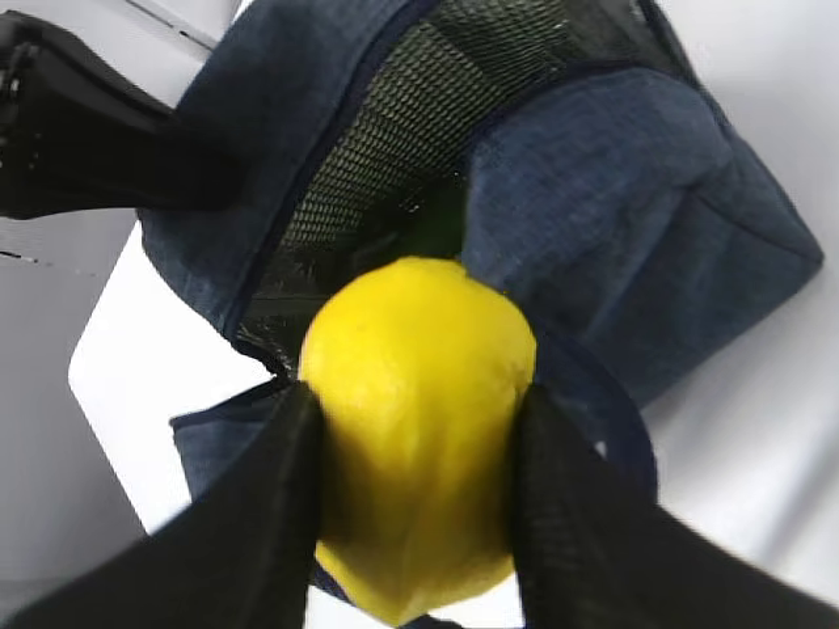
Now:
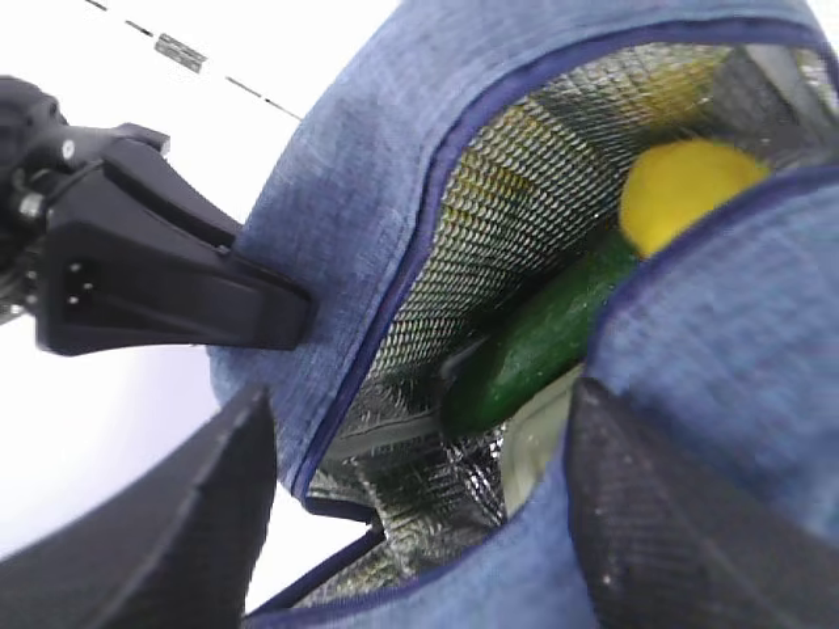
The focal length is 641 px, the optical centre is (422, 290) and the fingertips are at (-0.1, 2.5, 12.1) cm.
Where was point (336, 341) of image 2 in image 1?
[260, 204]
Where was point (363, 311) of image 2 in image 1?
[284, 179]
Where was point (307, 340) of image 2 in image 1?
[234, 203]
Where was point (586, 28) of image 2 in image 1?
out of view
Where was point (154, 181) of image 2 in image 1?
[87, 61]
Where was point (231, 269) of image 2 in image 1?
[168, 136]
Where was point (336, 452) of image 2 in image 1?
[254, 309]
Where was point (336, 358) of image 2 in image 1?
[259, 219]
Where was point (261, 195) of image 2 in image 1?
[197, 79]
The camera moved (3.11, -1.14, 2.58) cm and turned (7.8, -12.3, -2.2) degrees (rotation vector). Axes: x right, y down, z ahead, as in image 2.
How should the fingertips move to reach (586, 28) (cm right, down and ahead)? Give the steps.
In image 1: out of view, so can't triangulate
Estimated depth ≈ 12.4 cm
Right of the camera = (x − centre x) × depth ÷ focal length = (586 − 422) × 12.4 ÷ 641 = 3.2 cm
Down from the camera = (y − centre y) × depth ÷ focal length = (28 − 290) × 12.4 ÷ 641 = -5.1 cm
Offset = (right, down, depth) − fingertips = (3.2, -5.1, 12.4) − (-0.1, 2.5, 12.1) = (3.3, -7.6, 0.3) cm
Between the fingers? no
